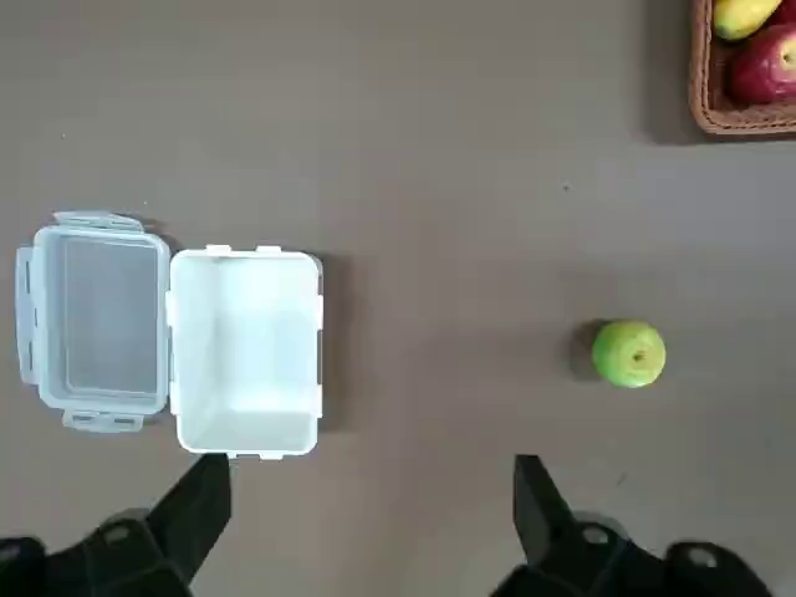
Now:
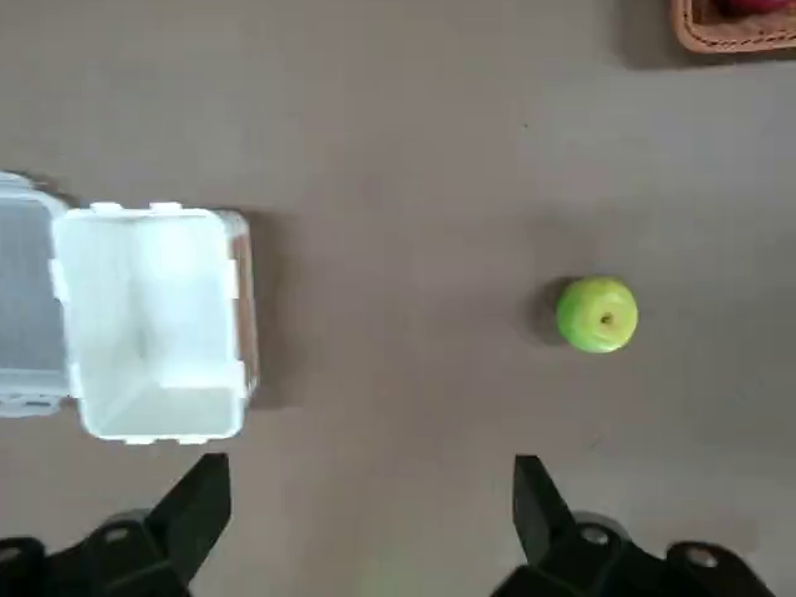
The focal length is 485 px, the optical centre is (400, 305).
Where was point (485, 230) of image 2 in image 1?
[529, 277]
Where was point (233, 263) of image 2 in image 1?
[321, 298]
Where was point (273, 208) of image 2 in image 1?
[346, 253]
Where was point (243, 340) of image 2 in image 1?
[323, 366]
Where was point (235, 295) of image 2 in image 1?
[321, 326]
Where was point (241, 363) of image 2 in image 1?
[320, 387]
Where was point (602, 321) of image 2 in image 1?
[634, 359]
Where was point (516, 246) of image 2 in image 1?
[556, 292]
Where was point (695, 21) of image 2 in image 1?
[710, 108]
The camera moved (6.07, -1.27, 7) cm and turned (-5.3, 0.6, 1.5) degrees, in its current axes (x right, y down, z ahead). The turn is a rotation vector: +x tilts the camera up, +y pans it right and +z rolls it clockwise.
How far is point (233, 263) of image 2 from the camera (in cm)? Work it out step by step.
Same point in image 1: (321, 298)
Lens distortion: small
With the camera's turn undone = (321, 298) rotated by (5.3, -0.6, -1.5) degrees = (315, 255)
Parallax in x = 315 − 233 = 82 px
Pixels from centre = 315 − 400 = -85 px
Depth = (focal length × move right − pixels from centre × move ahead) / parallax = (485 × 6.07 − (-85) × 7) / 82 = (2943.95 − (-595)) / 82 = 3538.95 / 82 = 43.2 cm
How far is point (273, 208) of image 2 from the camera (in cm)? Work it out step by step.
Same point in image 1: (346, 253)
Lens distortion: small
With the camera's turn undone = (346, 253) rotated by (5.3, -0.6, -1.5) degrees = (338, 208)
Parallax in x = 338 − 273 = 65 px
Pixels from centre = 338 − 400 = -62 px
Depth = (focal length × move right − pixels from centre × move ahead) / parallax = (485 × 6.07 − (-62) × 7) / 65 = (2943.95 − (-434)) / 65 = 3377.95 / 65 = 52.0 cm
